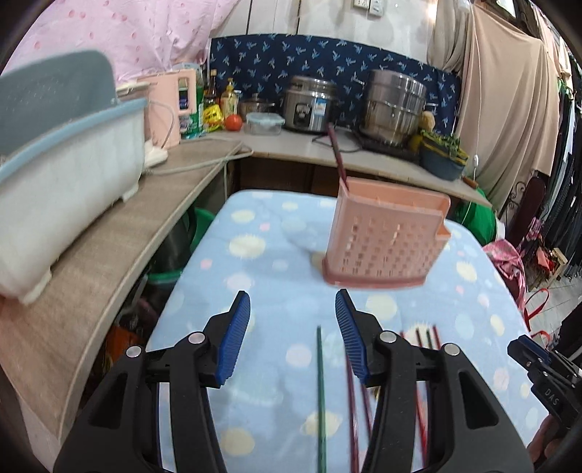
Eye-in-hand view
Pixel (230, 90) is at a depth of 88.2 cm.
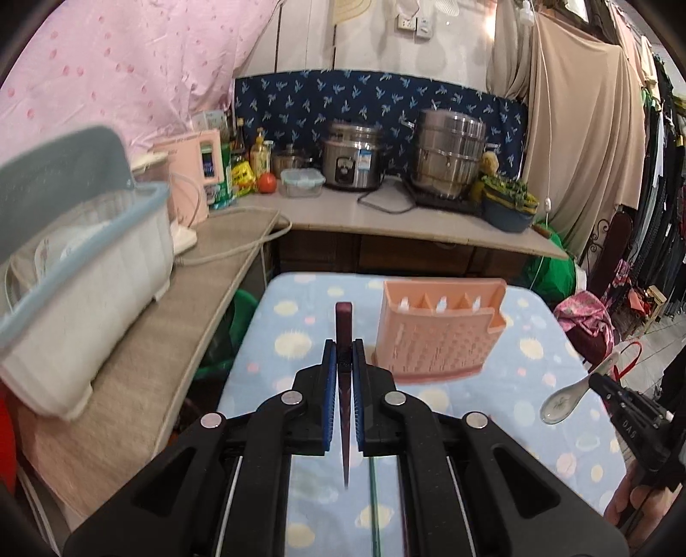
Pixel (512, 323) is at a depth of 47.7 cm.
